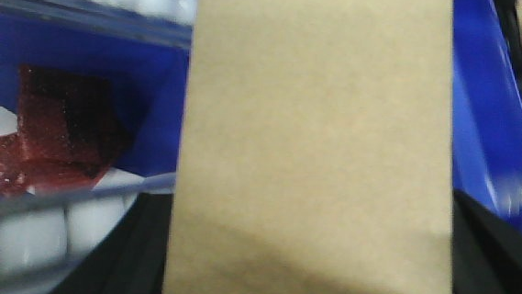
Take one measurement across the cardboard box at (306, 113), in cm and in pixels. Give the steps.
Actual span ≈ 5.2 cm
Endpoints: (185, 113), (451, 113)
Span in the image = 451 − 185 = 266 px
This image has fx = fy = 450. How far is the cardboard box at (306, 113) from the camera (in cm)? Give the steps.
Distance from the camera = focal length × actual span / span in the image = 450 × 5.2 / 266 = 8.8 cm
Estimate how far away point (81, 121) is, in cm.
75.1
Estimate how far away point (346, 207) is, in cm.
8.6
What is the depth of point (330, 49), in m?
0.09
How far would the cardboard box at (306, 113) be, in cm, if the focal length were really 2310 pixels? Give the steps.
Distance from the camera = focal length × actual span / span in the image = 2310 × 5.2 / 266 = 45.2 cm
